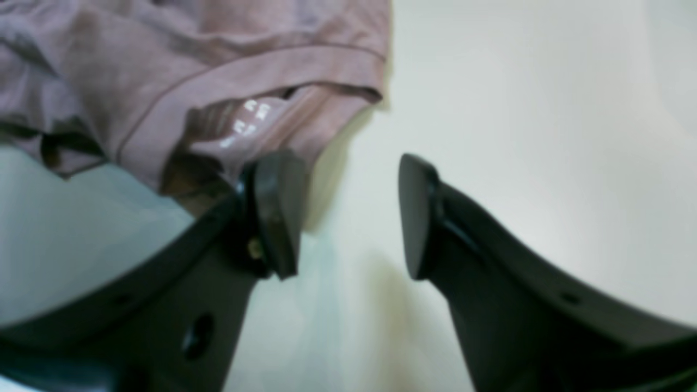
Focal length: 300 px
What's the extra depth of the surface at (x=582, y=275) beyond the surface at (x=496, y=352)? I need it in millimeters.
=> 106 millimetres
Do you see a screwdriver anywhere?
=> no
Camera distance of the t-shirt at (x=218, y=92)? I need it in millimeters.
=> 148 millimetres
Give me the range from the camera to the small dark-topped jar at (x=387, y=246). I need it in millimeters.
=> not in frame
